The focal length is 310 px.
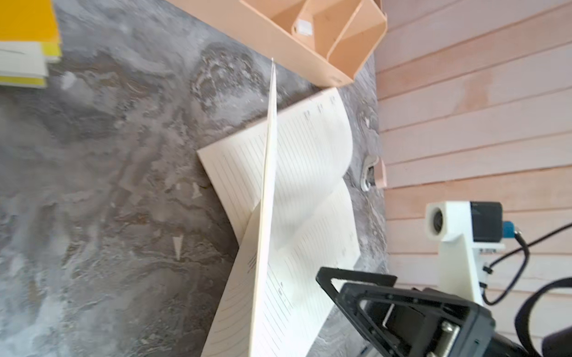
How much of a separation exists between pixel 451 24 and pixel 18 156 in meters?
0.745

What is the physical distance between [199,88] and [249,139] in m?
0.074

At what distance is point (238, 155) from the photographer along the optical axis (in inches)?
12.59

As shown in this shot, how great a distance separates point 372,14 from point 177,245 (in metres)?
0.362

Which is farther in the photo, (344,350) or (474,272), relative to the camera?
(344,350)

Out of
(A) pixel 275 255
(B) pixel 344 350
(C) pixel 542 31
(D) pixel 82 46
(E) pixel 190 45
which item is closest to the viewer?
(D) pixel 82 46

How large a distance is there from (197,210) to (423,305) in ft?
0.610

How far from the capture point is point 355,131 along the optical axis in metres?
0.588

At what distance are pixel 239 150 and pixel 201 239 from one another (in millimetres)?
100

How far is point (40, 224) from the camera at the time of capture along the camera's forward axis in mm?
166

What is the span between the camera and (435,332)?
7.96 inches

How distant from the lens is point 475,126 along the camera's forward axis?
653 mm

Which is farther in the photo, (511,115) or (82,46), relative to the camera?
(511,115)

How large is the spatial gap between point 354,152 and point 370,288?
14.66 inches

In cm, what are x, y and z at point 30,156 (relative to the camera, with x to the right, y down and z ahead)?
(-15.1, -1.2, 16.8)

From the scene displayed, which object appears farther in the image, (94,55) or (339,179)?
(339,179)

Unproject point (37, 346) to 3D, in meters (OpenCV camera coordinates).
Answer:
(-0.144, 0.090, 0.152)

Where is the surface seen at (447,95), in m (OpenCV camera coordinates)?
(0.312, -0.146, 0.681)

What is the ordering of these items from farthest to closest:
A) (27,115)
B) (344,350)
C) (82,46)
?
(344,350) → (82,46) → (27,115)

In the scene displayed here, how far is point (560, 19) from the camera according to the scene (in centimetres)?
60.1

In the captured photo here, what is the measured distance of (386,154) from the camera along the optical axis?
0.737 m

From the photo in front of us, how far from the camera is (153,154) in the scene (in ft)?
0.779

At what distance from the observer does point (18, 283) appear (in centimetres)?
15.1
